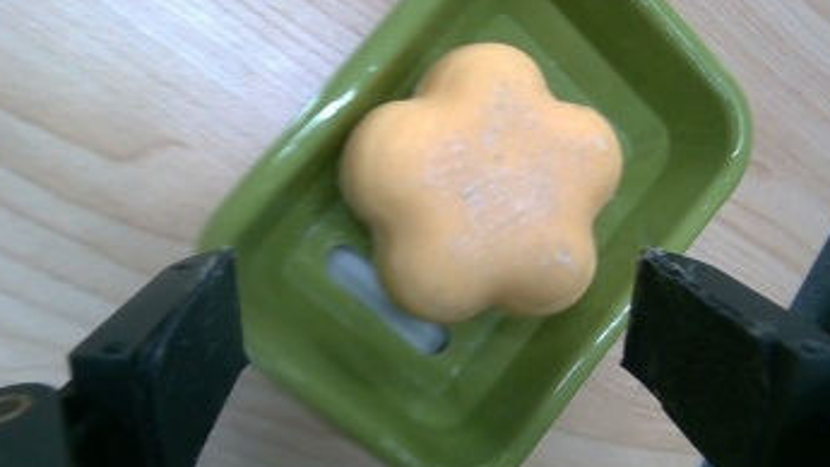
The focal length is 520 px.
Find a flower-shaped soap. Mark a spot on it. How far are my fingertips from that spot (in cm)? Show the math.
Where the fingertips would meet: at (446, 304), depth ≈ 11.2 cm
Flower-shaped soap: at (482, 181), depth ≈ 11.6 cm
Ahead = object depth − fingertip depth = 11.6 − 11.2 = 0.4 cm
Right of the fingertips ≈ 0.8 cm
Down from the fingertips ≈ -2.7 cm
Distance = √(ahead² + right² + down²) = √(0.4² + 0.8² + (-2.7)²) = 2.8 cm
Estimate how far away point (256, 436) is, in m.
0.151
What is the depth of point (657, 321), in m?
0.089
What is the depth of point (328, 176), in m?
0.136
